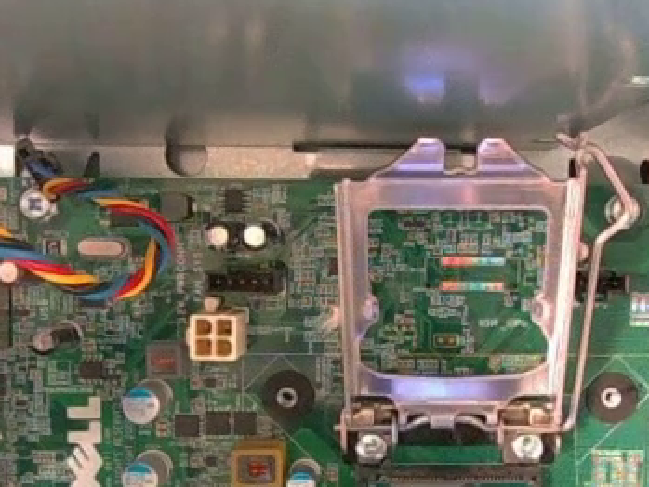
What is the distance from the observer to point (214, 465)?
17.3 cm

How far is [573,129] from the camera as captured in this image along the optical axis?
0.147 metres

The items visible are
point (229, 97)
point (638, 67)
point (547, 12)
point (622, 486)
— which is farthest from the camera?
point (622, 486)

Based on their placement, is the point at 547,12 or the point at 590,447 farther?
the point at 590,447

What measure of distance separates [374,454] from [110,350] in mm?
66

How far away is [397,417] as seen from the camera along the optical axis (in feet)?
0.543

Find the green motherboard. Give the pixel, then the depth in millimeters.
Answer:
(646, 313), 165 millimeters

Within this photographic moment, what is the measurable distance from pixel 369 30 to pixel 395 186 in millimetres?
65

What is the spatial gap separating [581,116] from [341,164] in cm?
6.3

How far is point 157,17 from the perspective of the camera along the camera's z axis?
0.078 m

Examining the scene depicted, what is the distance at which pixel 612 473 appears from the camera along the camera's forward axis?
0.166 metres

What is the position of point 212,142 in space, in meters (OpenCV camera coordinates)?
(-0.025, -0.023, 0.174)

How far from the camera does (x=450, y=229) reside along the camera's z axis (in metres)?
0.169

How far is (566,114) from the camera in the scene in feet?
0.422

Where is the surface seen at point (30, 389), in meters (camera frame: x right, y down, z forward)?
(-0.068, 0.034, 0.177)

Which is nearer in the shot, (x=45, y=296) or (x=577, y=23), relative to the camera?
(x=577, y=23)

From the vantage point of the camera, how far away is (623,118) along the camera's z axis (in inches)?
6.85

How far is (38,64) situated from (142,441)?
102 millimetres
